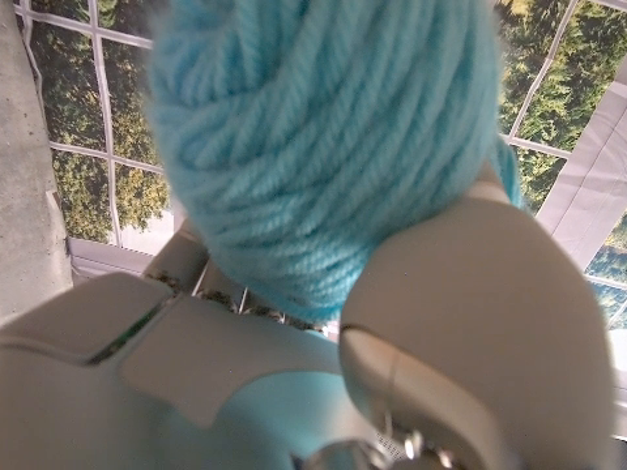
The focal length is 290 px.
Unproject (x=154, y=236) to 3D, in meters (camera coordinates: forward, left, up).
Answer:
(0.641, 0.360, -0.005)

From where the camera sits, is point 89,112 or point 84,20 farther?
point 89,112

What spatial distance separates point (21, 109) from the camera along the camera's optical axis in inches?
21.15

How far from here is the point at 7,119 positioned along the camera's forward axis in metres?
0.531

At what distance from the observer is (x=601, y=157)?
551mm

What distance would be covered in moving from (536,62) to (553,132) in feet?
0.387

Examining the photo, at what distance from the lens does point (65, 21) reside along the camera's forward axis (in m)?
0.469

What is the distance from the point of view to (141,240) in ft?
2.122

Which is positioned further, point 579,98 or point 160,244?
point 160,244

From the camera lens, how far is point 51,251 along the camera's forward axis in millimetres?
670

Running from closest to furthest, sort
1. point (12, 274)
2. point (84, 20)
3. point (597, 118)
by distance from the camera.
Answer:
1. point (84, 20)
2. point (597, 118)
3. point (12, 274)

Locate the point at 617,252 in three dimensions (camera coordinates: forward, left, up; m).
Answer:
(0.616, -0.614, -0.035)

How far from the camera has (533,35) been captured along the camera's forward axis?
0.479 metres

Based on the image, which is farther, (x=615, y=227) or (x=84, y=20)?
(x=615, y=227)

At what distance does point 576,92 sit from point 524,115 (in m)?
0.081

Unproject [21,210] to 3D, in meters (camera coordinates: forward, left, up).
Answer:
(0.591, 0.621, 0.047)

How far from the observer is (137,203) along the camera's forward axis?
607 millimetres

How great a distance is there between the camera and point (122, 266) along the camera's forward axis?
68.2 cm

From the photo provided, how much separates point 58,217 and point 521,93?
949 millimetres

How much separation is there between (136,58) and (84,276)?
0.507 m

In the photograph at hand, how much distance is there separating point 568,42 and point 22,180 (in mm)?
1025

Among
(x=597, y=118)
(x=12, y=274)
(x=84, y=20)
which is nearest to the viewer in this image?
(x=84, y=20)

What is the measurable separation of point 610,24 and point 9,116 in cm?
103.9
